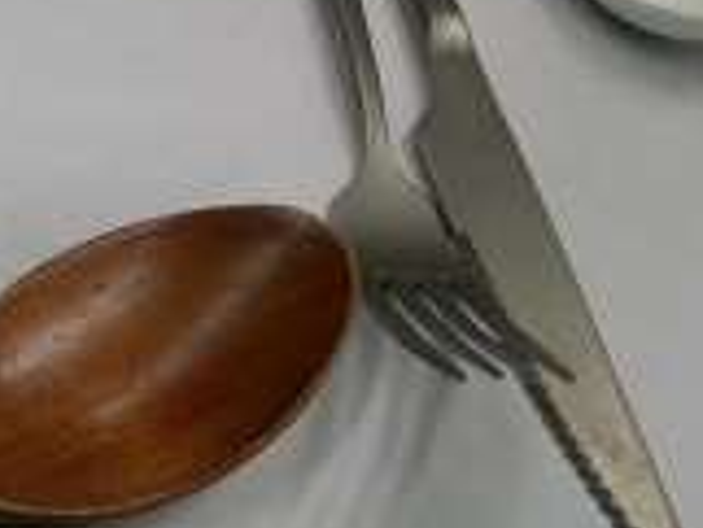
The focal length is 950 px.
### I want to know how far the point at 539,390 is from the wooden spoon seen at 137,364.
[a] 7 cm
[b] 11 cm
a

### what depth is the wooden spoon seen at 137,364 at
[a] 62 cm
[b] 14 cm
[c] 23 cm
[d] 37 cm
b

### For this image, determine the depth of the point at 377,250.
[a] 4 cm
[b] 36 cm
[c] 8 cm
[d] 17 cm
d

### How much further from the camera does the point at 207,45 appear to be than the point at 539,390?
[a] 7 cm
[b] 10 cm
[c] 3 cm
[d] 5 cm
c

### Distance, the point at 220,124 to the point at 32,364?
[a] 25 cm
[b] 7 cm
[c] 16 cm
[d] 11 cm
b

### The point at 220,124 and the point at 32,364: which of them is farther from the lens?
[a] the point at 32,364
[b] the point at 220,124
b

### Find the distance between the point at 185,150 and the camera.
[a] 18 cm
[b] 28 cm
a

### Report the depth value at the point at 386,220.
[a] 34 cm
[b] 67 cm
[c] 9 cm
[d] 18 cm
d

